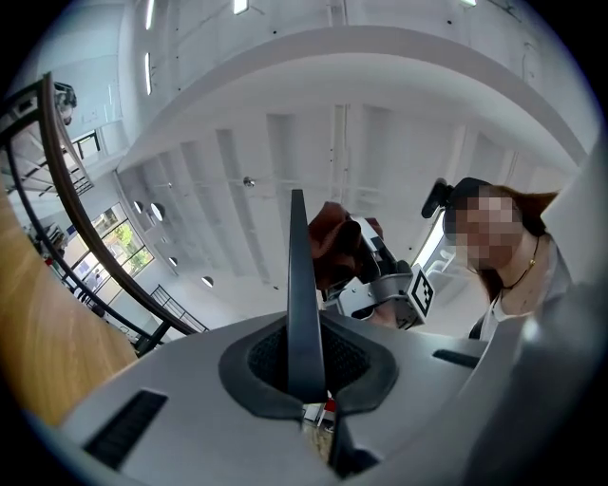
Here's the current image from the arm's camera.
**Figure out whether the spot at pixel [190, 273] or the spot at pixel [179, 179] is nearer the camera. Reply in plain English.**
The nearer one is the spot at pixel [179, 179].

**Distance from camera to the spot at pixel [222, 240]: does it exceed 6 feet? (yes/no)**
Yes.

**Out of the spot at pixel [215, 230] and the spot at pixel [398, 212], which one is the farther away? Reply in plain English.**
The more distant is the spot at pixel [215, 230].

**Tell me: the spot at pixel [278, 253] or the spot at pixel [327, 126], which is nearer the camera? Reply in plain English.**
Looks like the spot at pixel [327, 126].

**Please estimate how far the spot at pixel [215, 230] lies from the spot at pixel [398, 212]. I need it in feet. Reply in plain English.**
~16.8 feet

